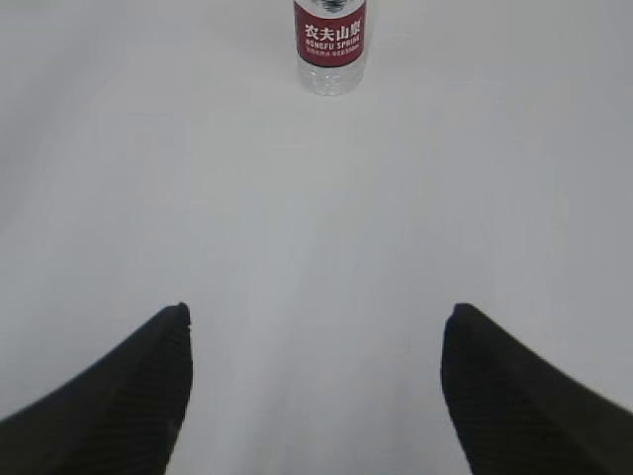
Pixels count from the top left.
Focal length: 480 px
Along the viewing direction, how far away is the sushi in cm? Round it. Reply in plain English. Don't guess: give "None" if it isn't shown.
None
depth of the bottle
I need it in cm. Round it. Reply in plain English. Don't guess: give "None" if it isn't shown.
The scene depth at the bottle is 42 centimeters.
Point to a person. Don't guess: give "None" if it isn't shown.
None
